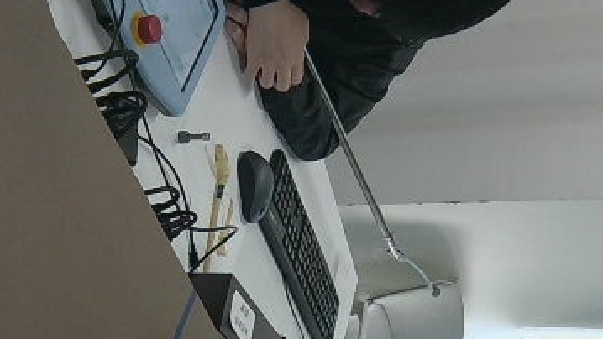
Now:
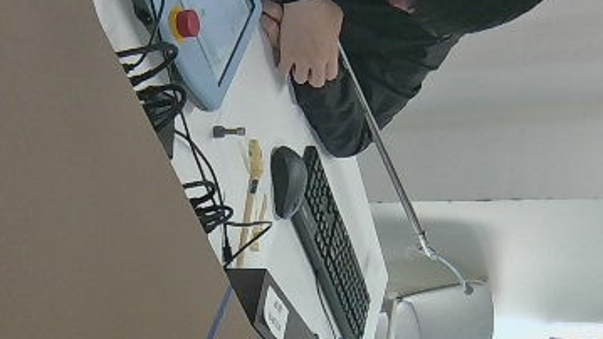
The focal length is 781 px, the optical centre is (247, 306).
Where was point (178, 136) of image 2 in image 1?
[142, 142]
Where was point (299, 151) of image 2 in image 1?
[266, 156]
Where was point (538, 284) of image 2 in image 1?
[507, 285]
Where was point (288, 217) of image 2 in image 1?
[255, 221]
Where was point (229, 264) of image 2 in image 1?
[195, 269]
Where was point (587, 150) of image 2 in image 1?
[553, 152]
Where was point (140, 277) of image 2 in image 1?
[100, 285]
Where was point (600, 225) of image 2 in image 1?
[566, 227]
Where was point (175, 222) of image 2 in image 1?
[137, 229]
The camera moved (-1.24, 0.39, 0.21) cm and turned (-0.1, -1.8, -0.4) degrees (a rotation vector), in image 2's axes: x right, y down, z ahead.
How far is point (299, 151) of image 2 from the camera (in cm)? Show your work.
Same point in image 1: (266, 156)
Lens distortion: small
Corrected for the turn = (266, 156) rotated by (0.1, 1.8, 0.4) degrees = (292, 155)
Parallax in x = 292 - 299 = -7 px, too small to triangulate
Estimated depth ≈ 126.5 cm
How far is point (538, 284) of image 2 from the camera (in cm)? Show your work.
Same point in image 1: (507, 285)
Lens distortion: small
Corrected for the turn = (507, 285) rotated by (0.1, 1.8, 0.4) degrees = (535, 285)
Parallax in x = 535 - 538 = -3 px, too small to triangulate
Estimated depth ≈ 254.8 cm
